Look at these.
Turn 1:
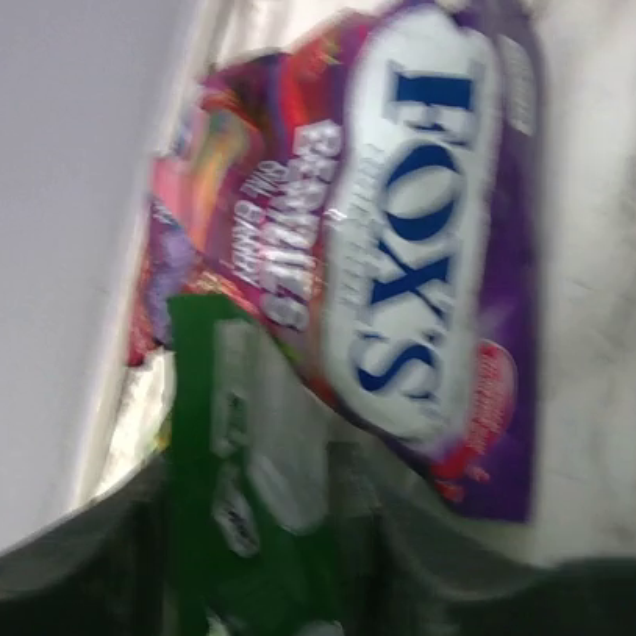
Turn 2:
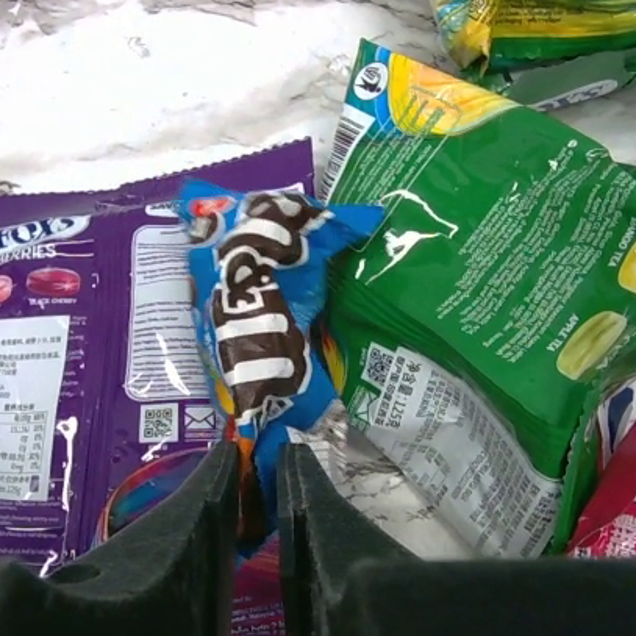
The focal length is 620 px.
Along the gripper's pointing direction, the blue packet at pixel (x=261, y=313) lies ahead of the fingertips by 3.2 centimeters.
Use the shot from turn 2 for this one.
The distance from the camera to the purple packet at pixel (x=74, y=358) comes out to 19.2 centimeters.
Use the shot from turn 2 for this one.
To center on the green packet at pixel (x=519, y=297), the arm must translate right.
